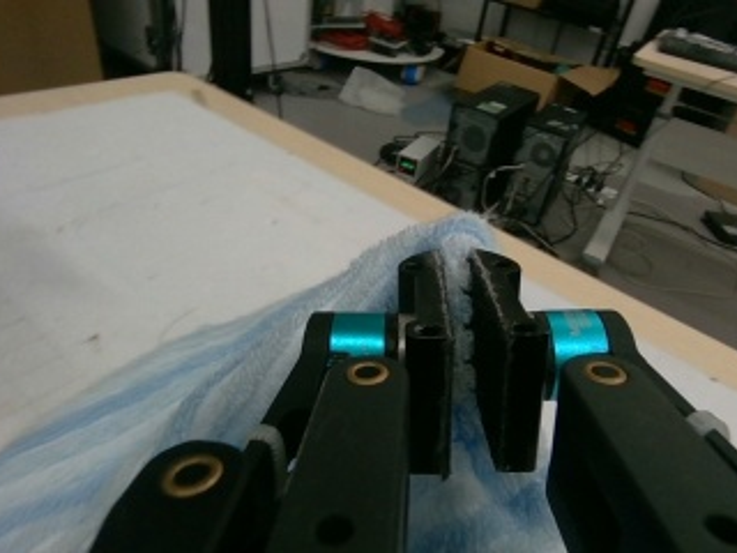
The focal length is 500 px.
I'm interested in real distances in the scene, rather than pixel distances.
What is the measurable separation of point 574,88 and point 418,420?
98.81 inches

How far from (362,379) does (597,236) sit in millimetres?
1702

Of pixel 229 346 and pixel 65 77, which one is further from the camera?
pixel 65 77

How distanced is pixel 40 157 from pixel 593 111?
7.665 ft

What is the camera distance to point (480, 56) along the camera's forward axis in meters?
2.393

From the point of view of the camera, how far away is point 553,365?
0.261 ft

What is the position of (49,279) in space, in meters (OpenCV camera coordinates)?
(-0.195, 0.002, 0.319)

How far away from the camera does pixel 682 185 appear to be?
2135 millimetres

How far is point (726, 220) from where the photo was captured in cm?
184.1

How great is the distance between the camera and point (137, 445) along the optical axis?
231 millimetres

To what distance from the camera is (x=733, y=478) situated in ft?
0.154

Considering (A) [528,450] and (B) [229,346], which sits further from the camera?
(B) [229,346]

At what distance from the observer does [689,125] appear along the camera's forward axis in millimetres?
1483

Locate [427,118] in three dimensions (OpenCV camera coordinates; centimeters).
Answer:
(28.7, -76.0, 239.7)

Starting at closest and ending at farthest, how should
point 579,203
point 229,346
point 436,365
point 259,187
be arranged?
point 436,365
point 229,346
point 259,187
point 579,203

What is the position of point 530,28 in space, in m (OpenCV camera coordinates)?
(0.936, -1.424, 2.805)

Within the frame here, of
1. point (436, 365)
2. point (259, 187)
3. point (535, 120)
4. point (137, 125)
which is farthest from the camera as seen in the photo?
point (535, 120)

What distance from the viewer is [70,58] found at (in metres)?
1.609

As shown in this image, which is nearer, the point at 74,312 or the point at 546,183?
the point at 74,312

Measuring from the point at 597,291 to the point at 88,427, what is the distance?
1.158ft

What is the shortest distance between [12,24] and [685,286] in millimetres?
2123

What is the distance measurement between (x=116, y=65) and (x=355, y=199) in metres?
2.017

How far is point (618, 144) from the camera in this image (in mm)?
2318
